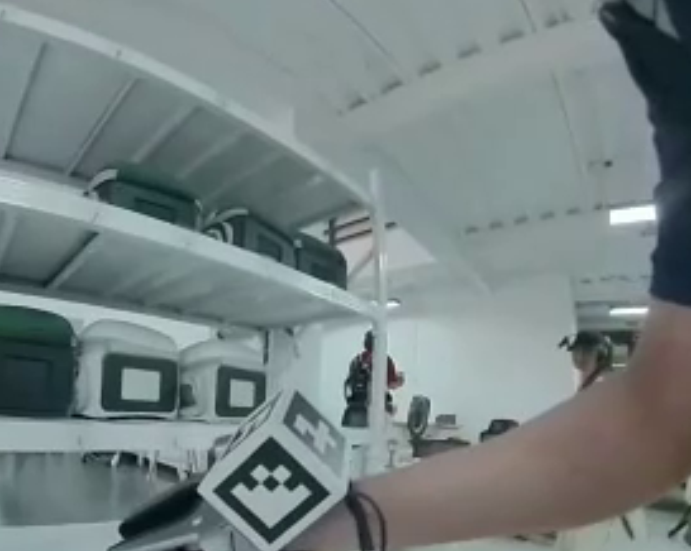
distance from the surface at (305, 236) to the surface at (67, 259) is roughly 0.78 m
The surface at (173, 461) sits 3.21 m from the camera.
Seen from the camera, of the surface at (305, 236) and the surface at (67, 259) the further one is the surface at (305, 236).
